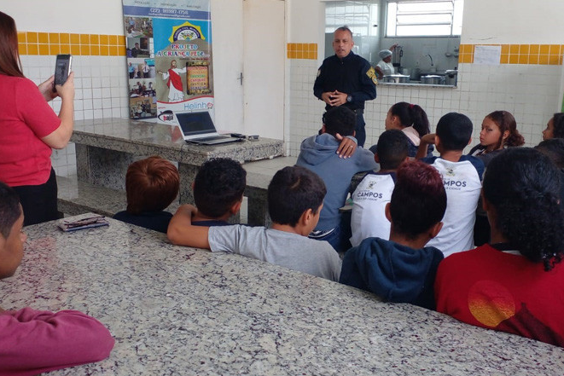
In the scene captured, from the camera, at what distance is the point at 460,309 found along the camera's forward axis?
1.53m

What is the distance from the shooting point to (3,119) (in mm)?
2431

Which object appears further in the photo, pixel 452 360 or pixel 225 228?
pixel 225 228

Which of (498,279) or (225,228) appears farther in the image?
(225,228)

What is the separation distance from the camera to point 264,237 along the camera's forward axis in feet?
6.83

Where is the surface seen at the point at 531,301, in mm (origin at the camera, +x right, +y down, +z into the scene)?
(624, 284, 1498)

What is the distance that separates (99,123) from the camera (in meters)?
5.07

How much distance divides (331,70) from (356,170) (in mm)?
2313

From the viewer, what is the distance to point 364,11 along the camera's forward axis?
9576mm

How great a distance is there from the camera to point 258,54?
7.96 metres

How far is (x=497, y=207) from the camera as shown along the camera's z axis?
1623mm

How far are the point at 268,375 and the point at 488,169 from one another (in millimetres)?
902

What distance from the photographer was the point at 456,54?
30.8ft

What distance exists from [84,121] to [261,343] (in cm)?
429

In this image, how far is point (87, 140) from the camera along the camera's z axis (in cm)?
440

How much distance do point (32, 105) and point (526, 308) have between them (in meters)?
2.00

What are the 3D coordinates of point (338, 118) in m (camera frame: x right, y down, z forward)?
(0.36, -0.45, 3.77)

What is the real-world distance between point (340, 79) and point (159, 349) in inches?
178

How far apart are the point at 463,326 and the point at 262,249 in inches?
30.9

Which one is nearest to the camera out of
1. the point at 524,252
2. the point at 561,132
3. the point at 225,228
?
the point at 524,252

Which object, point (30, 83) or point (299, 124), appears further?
point (299, 124)

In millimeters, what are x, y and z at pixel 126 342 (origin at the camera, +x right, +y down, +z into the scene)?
(-353, 351, 1340)

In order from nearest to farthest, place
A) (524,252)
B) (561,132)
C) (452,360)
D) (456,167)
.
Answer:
(452,360) < (524,252) < (456,167) < (561,132)
